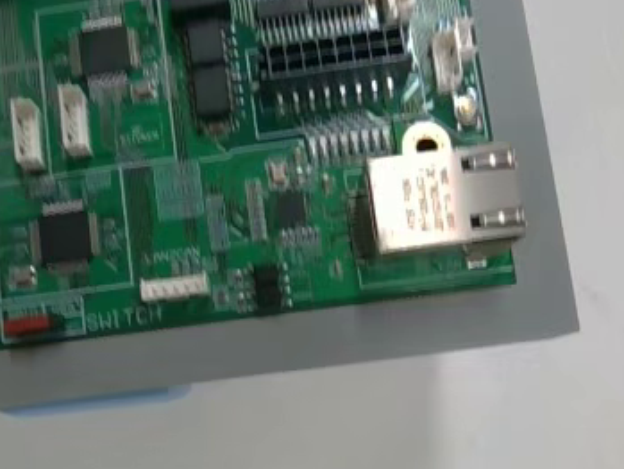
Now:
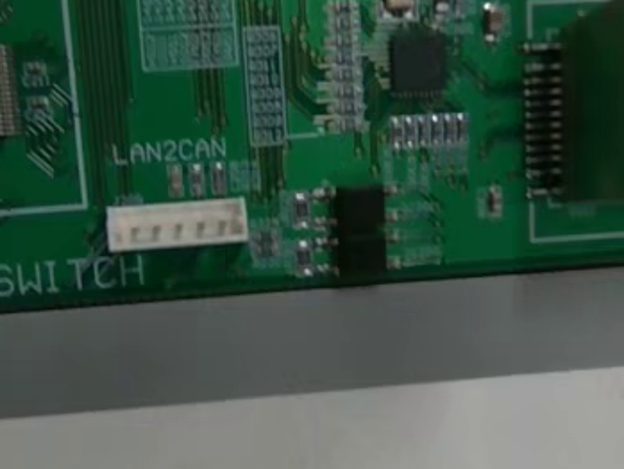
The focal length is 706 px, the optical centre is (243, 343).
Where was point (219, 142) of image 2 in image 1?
[196, 249]
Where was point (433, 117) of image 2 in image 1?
[302, 230]
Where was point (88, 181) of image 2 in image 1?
[133, 272]
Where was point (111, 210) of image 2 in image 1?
[143, 281]
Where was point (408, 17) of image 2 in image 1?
[285, 185]
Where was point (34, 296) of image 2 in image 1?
[107, 328]
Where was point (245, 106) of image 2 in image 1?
[208, 232]
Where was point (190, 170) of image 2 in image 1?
[182, 263]
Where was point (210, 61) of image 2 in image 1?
[190, 213]
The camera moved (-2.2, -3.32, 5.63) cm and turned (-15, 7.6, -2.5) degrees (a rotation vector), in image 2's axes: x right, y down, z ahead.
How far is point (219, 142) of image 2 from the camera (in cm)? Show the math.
Same point in image 1: (196, 249)
Lens distortion: small
Corrected for the turn = (196, 249) rotated by (15, -7.6, 2.5) degrees = (102, 41)
Disparity in x = 102 − 219 = -117 px
Pixels from centre = 102 − 243 = -141 px
Depth = (focal length × move right − pixels from centre × move ahead) / disparity = (706 × (-2.2) − (-141) × 5.63) / (-117) = (-1553.2 − (-793.83)) / (-117) = -759.37 / (-117) = 6.5 cm
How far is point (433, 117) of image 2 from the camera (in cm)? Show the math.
Same point in image 1: (302, 230)
Lens distortion: small
Corrected for the turn = (302, 230) rotated by (15, -7.6, 2.5) degrees = (218, 29)
Disparity in x = 218 − 433 = -215 px
Pixels from centre = 218 − 243 = -25 px
Depth = (focal length × move right − pixels from centre × move ahead) / disparity = (706 × (-2.2) − (-25) × 5.63) / (-215) = (-1553.2 − (-140.75)) / (-215) = -1412.45 / (-215) = 6.6 cm
